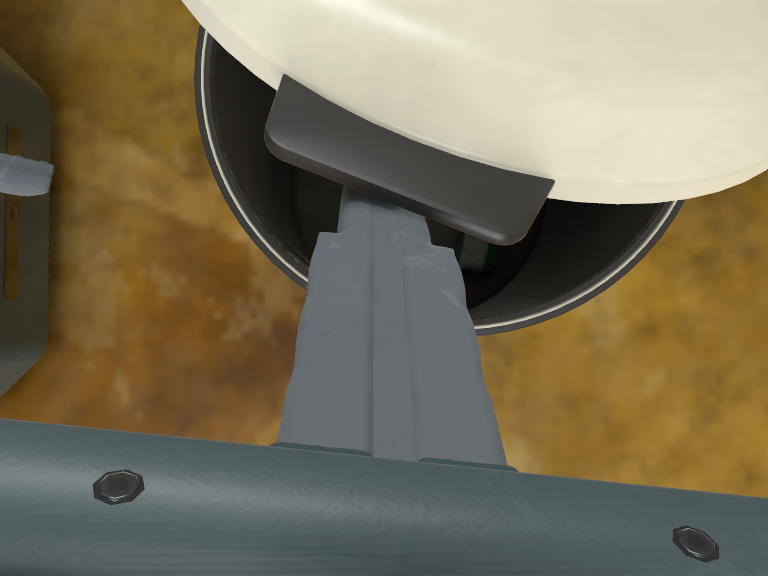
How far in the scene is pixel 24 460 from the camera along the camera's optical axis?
0.072 meters

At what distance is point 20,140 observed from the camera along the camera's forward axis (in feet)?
1.961

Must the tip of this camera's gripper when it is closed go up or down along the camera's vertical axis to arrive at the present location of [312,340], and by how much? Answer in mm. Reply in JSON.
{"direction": "down", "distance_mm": 29}

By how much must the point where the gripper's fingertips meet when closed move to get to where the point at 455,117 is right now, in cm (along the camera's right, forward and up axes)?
(2.0, -2.1, 2.3)

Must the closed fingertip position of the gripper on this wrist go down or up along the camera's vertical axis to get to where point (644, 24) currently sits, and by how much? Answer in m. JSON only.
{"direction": "up", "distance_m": 0.053}

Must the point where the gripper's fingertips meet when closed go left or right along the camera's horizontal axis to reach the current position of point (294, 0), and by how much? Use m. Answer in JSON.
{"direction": "left", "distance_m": 0.022}

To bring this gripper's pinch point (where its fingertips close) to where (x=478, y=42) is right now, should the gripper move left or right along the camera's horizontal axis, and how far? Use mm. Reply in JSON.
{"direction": "right", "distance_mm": 26}

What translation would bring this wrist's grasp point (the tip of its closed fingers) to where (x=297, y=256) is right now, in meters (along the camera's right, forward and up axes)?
(-0.056, 0.274, 0.000)

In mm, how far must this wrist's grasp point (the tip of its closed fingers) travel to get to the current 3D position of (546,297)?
202

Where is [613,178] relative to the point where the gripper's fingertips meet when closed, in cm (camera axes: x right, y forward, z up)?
(6.3, -1.3, 0.9)

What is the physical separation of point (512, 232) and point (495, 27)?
5.6cm

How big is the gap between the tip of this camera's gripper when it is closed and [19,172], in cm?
13.9

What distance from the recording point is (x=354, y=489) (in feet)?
0.246

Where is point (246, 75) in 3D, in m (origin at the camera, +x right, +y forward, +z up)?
(-0.081, 0.426, 0.124)

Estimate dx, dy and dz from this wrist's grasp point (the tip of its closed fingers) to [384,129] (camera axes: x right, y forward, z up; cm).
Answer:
(0.2, -2.0, 2.0)

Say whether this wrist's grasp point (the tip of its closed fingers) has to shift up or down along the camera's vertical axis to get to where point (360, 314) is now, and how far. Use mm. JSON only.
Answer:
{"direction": "down", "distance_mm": 25}

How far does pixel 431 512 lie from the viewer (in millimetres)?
74

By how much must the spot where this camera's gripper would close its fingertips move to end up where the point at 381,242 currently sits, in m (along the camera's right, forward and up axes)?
(0.001, -0.047, -0.010)

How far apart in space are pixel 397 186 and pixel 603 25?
77mm

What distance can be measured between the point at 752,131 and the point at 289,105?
13.4 centimetres
